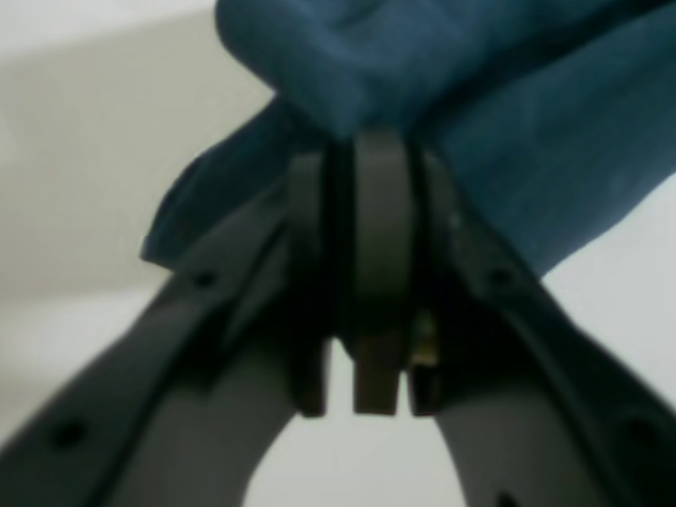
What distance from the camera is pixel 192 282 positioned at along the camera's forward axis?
8.6cm

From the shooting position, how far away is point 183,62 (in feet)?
0.676

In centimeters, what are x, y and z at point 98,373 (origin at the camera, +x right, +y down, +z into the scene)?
(-2.5, 1.2, 7.1)

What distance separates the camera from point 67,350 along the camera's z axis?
0.252 metres

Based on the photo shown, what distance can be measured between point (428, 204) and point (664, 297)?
0.126m

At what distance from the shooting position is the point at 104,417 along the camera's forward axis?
2.59 inches

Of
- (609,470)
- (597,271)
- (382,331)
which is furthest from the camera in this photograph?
(597,271)

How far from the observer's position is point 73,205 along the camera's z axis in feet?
0.763

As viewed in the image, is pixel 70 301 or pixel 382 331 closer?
pixel 382 331

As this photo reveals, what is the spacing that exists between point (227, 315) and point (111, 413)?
0.063 ft

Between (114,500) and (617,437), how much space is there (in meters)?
0.046

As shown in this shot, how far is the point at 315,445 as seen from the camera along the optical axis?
9.22 inches

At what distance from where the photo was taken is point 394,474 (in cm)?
22.9

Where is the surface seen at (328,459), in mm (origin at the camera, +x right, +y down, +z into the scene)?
(-3, 71, 235)

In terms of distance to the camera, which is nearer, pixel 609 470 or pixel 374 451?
pixel 609 470

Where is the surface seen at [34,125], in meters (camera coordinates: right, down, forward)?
(-0.103, -0.044, 0.227)

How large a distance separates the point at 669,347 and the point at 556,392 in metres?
0.149

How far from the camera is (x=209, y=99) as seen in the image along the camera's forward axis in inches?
8.16

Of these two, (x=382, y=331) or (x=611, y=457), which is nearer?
(x=611, y=457)

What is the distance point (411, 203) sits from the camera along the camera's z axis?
95 mm

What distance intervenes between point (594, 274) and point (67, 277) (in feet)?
0.587

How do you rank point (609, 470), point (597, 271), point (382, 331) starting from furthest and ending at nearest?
point (597, 271)
point (382, 331)
point (609, 470)

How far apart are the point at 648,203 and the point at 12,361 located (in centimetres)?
23.1
